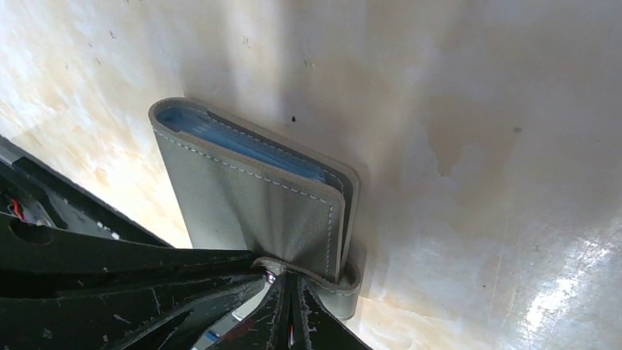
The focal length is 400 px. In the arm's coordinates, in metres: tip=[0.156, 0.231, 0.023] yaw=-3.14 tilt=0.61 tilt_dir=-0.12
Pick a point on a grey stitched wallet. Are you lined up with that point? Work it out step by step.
Grey stitched wallet: pixel (267, 194)
Where the gripper would land if lowered vertically: (316, 254)
Offset right in the image ≈ -0.011 m
Offset up in the image ≈ 0.036 m
Image right, in the arm's axes = (cos(yaw), sin(yaw)) = (cos(-3.14), sin(-3.14)) = (-1.000, -0.002)
Image up, in the arm's axes = (-sin(yaw), cos(yaw)) = (0.002, -1.000)
Move = offset right × image right + offset up × image up = -0.011 × (-1.000, -0.002) + 0.036 × (0.002, -1.000) = (0.011, -0.036) m
Target = tip + move = (0.156, 0.231) + (0.011, -0.036) = (0.167, 0.195) m
Distance to move = √(0.011² + (-0.036)²) = 0.038 m
Lined up (within 0.02 m)? 0.038 ≥ 0.02, so no
